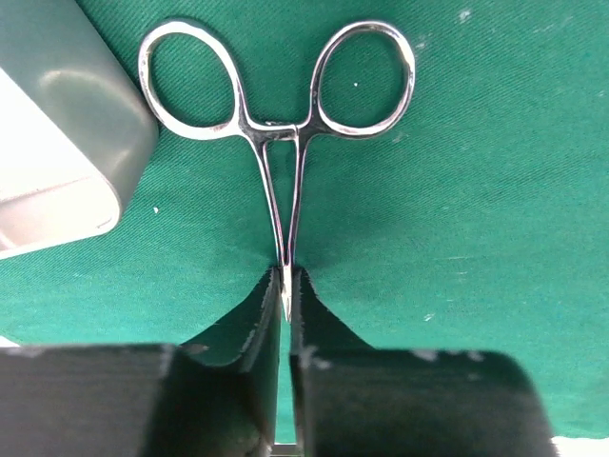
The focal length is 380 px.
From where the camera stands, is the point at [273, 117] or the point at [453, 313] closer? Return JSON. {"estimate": "point at [273, 117]"}
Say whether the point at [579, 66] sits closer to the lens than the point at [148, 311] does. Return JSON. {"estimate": true}
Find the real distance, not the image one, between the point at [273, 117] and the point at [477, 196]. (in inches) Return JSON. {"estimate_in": 2.6}
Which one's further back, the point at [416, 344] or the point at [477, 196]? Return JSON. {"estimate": "point at [416, 344]"}
